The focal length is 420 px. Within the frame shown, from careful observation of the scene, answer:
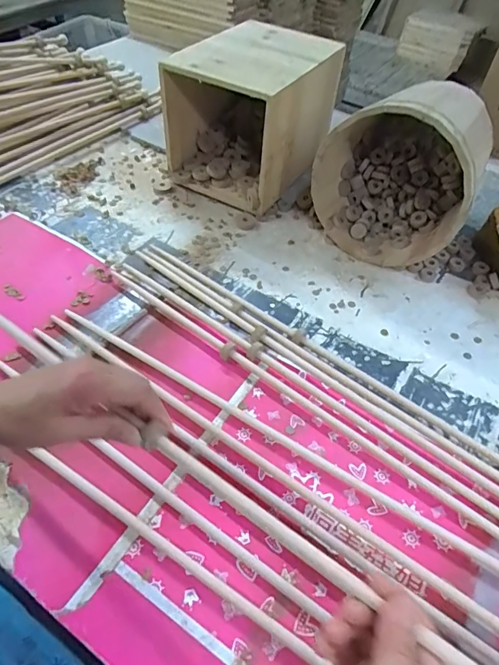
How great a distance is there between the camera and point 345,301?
62.4cm

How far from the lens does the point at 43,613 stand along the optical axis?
36.6 cm

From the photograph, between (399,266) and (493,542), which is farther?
(399,266)

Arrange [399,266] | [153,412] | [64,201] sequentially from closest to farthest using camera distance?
[153,412] < [399,266] < [64,201]

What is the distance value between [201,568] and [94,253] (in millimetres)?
475

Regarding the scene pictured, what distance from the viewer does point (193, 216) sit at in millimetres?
736

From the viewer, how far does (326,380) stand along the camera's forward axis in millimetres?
531

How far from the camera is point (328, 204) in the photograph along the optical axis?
68.8 centimetres

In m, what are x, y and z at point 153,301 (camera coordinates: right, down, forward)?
(-0.138, -0.044, 0.604)

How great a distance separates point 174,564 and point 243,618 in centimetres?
7.7

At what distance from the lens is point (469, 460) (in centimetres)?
47.1

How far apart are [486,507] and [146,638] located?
0.355 m

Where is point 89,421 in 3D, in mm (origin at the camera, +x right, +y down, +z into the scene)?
(-125, 69, 328)

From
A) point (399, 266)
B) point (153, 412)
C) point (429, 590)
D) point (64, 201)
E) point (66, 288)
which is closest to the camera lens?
point (153, 412)

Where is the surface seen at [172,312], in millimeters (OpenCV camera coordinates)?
(-109, -29, 591)

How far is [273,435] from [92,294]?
0.327m

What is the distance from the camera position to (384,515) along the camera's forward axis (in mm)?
433

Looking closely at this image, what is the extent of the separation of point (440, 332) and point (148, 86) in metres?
0.810

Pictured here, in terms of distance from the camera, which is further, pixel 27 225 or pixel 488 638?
pixel 27 225

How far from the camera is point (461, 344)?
22.92 inches

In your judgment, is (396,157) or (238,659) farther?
(396,157)

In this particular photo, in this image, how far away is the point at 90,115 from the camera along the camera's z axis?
0.866 m

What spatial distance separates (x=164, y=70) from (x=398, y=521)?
678 millimetres
